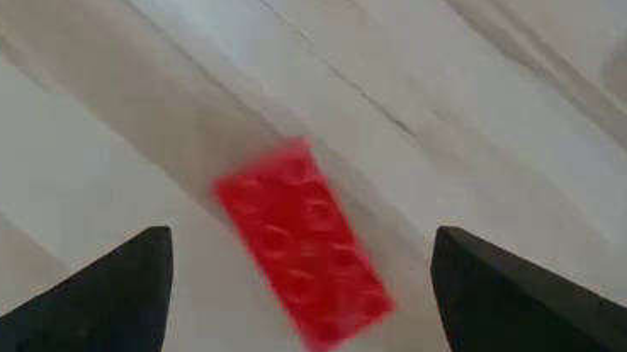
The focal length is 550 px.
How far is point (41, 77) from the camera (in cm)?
17.6
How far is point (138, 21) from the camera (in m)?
0.180
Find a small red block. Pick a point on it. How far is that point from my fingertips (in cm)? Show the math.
Where the fingertips would meet: at (307, 252), depth ≈ 10.9 cm
Small red block: at (303, 269), depth ≈ 16.9 cm
Forward = object depth - fingertip depth = 16.9 - 10.9 = 6.0 cm
Right of the fingertips ≈ 0.5 cm
Down from the fingertips ≈ 1.5 cm
Total distance = √(forward² + right² + down²) = √(6.0² + 0.5² + 1.5²) = 6.2 cm
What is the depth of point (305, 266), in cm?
16.9
